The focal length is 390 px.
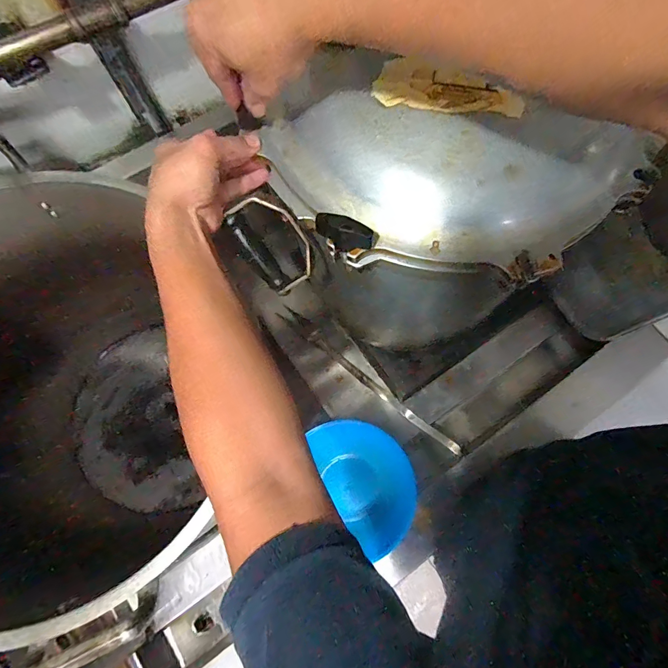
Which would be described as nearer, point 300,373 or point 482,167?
point 482,167

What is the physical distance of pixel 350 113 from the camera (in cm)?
37.1

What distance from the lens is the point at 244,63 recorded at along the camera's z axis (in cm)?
29.7

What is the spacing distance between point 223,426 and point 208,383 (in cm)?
3.7

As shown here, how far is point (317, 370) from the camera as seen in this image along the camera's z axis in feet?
2.437

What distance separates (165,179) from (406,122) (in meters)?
0.213

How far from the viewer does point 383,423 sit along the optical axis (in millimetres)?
712

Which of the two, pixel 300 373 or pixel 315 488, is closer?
pixel 315 488

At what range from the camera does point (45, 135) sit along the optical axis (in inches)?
21.24

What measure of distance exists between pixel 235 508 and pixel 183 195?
25.4 cm

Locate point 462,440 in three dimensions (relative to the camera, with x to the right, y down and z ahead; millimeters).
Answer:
(250, 207, 731)

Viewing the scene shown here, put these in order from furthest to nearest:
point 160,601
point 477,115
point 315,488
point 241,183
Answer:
point 160,601
point 241,183
point 477,115
point 315,488

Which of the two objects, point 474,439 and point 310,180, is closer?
point 310,180

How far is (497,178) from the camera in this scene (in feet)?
1.137

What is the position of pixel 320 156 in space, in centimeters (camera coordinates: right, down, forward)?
(-1.1, -16.8, 38.5)

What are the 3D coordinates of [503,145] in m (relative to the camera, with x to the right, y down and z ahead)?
(0.153, -0.167, 0.347)

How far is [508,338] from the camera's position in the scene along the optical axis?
71.9 cm

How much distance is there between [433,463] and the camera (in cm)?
67.5

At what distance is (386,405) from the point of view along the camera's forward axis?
2.353ft

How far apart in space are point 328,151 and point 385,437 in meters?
0.432

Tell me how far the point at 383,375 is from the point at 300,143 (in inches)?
17.49

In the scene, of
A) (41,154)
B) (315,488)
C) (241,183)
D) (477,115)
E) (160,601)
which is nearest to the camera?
(315,488)

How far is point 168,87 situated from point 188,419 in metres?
0.508
